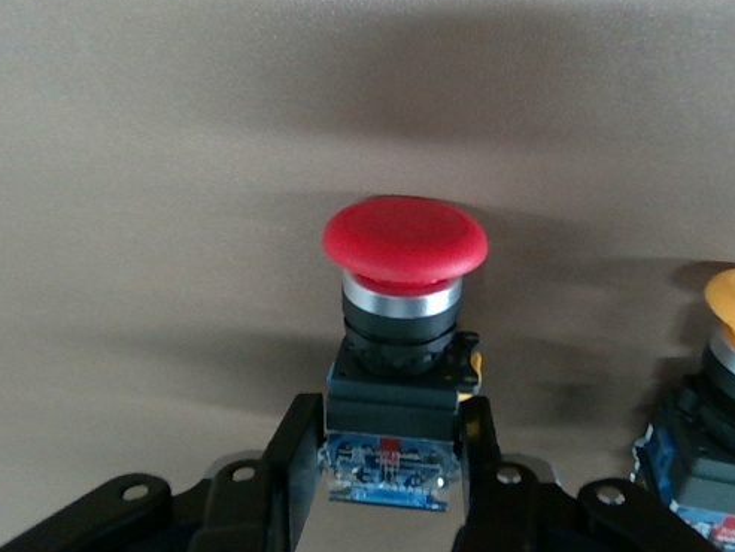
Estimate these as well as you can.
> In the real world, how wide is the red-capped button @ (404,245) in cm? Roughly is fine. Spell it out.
Four centimetres
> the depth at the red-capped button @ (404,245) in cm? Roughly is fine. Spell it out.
Fourteen centimetres
